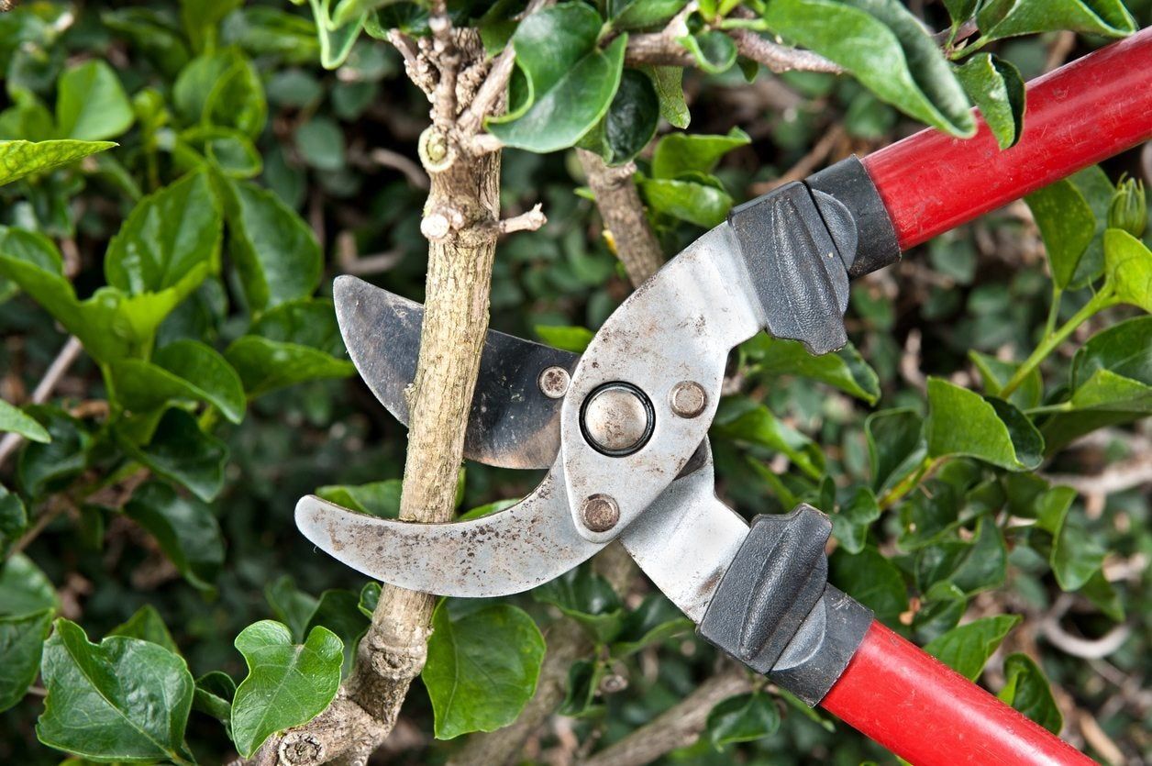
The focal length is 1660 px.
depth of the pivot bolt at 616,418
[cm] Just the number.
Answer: 46.5
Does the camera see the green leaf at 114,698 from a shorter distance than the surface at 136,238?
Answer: Yes.
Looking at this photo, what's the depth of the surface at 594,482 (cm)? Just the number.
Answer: 46.7
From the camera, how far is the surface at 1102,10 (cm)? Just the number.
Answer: 40.3
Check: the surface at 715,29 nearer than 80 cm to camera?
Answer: Yes.
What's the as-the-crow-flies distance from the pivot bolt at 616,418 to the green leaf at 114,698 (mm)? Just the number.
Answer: 166
